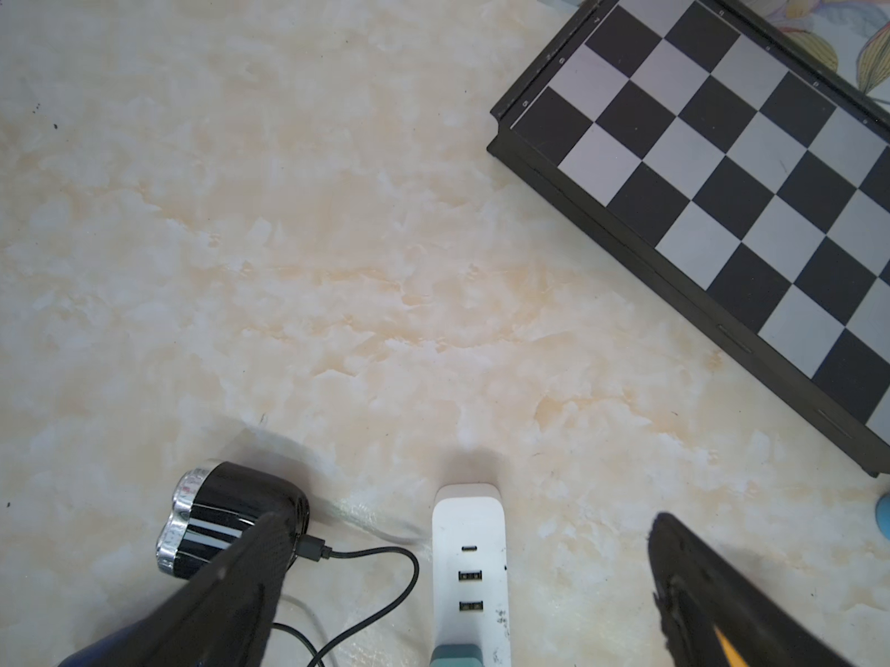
How far should the end effector advance along its axis to be level with the white adapter block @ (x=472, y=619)? Round it.
5 cm or so.
